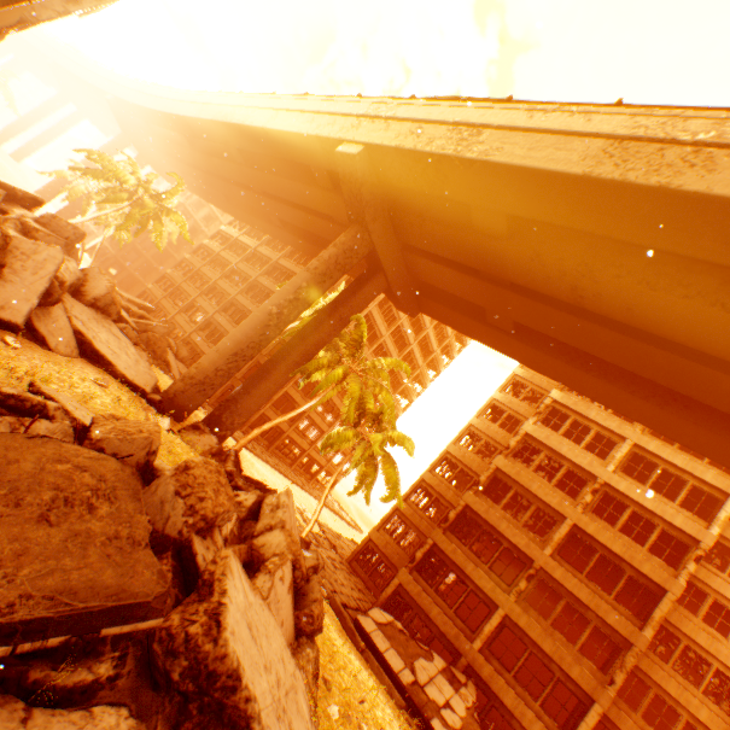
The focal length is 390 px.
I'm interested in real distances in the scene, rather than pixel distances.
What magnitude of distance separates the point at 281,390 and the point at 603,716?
1221 inches

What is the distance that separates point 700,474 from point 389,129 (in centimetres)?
2357

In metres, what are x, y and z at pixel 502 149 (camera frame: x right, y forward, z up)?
(4.76, 13.42, 7.51)

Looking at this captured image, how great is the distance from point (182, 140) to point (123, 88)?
1441 centimetres

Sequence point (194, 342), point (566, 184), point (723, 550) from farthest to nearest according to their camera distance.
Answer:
point (194, 342), point (723, 550), point (566, 184)

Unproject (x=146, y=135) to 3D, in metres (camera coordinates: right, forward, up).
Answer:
(-27.01, 46.79, 28.31)

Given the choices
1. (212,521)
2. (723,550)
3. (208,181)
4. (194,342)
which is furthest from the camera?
(208,181)

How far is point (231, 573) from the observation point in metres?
5.12

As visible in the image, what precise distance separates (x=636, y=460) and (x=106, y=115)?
75.9 m

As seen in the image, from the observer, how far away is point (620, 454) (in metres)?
22.6

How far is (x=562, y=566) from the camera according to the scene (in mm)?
20670

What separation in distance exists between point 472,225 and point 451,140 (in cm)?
348

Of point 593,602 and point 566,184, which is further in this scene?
point 593,602

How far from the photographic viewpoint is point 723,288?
11.7 m

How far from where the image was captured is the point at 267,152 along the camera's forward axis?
1010 inches

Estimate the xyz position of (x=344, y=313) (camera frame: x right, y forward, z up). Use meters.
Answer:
(-1.21, 22.01, 2.98)

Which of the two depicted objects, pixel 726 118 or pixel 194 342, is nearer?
pixel 726 118

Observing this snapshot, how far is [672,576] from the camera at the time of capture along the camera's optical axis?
19.1 meters

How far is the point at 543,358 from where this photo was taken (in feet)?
65.2

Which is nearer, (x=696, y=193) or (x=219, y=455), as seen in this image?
(x=696, y=193)

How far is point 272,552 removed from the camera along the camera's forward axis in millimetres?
9693

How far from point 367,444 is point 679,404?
13374 mm

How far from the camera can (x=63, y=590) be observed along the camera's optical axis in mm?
3119
